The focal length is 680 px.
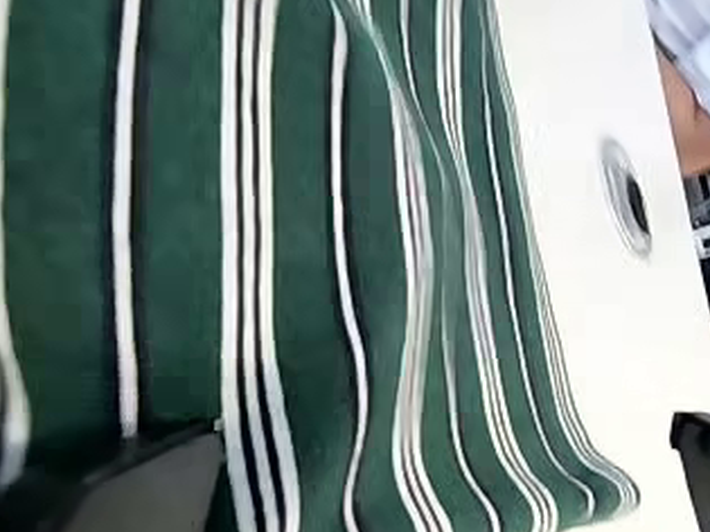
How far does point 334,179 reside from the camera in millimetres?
131

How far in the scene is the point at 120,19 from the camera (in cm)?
11.0

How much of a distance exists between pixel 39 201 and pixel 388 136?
0.226 ft

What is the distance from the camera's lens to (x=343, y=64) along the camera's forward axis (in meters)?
0.14

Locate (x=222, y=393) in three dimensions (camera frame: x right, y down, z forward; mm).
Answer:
(-20, 20, 107)

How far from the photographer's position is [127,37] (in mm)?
111

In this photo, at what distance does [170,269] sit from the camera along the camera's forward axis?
0.11 m

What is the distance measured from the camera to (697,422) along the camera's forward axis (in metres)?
0.09

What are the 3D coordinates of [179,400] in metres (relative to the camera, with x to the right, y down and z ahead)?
(-0.025, 0.020, 0.102)

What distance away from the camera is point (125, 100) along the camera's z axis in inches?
4.29

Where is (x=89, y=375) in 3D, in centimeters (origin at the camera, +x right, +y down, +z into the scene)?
(-3.4, 1.5, 9.5)

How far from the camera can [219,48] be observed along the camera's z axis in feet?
0.39

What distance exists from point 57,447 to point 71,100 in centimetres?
4.7

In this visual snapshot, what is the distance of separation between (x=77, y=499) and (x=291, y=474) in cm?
4.4

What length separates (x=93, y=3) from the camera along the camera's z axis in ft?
0.36

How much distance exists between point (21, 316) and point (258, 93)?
0.05 metres
